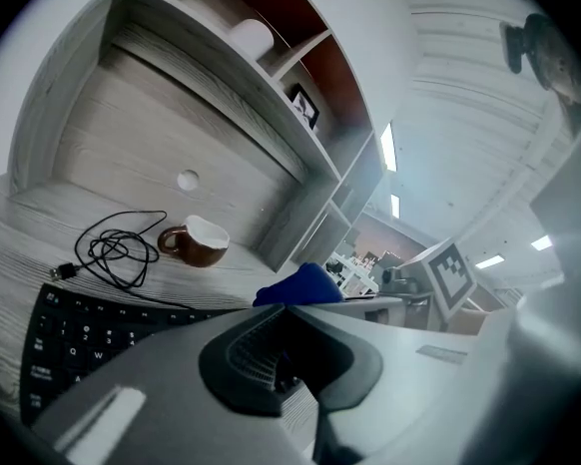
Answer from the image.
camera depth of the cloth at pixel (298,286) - 17.0 cm
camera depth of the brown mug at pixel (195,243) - 21.8 cm
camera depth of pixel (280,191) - 47.6 cm
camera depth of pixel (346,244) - 273.1 cm
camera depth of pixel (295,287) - 17.0 cm
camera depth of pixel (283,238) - 47.9 cm
